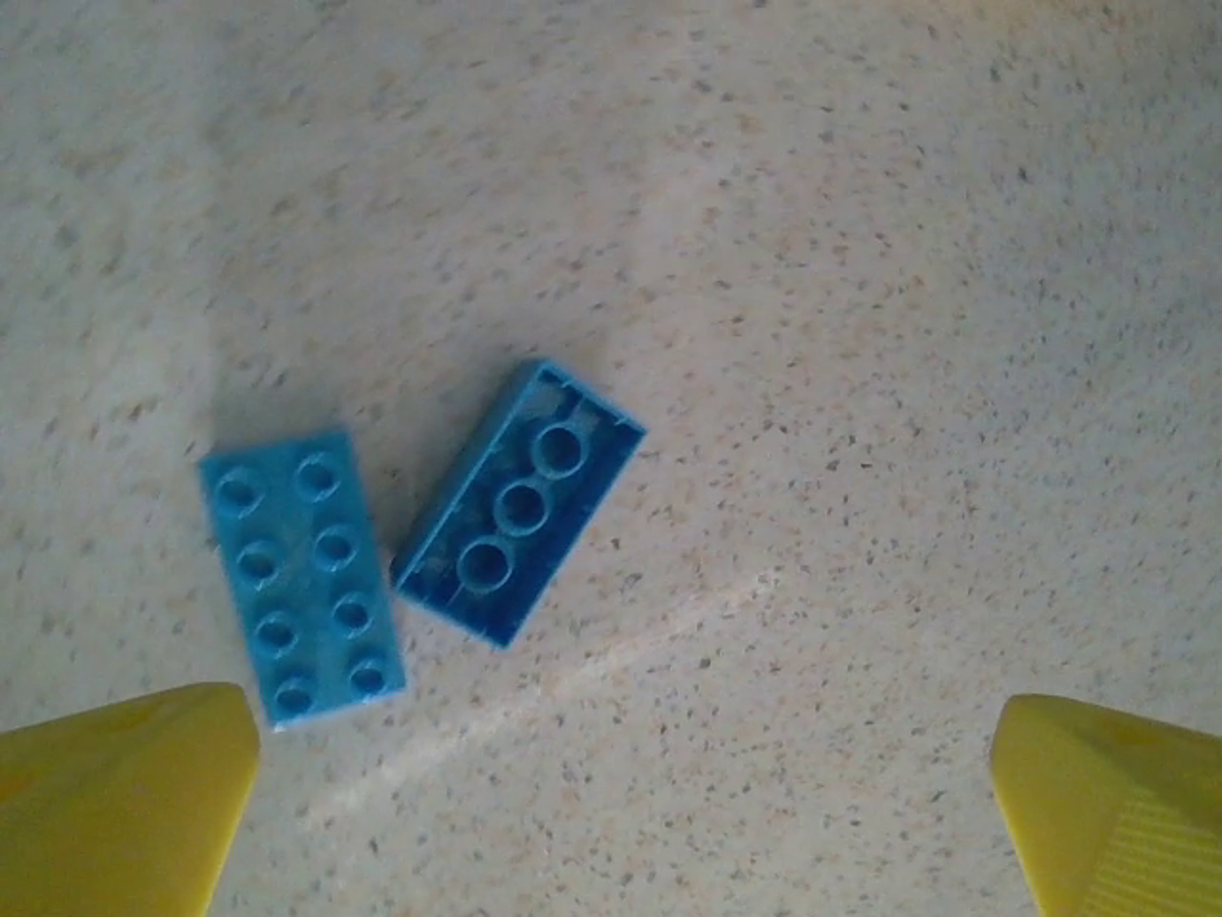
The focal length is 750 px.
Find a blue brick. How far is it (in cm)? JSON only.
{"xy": [554, 444], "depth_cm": 17.8}
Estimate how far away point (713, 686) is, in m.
0.22
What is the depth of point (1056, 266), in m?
0.24
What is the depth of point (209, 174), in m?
0.16
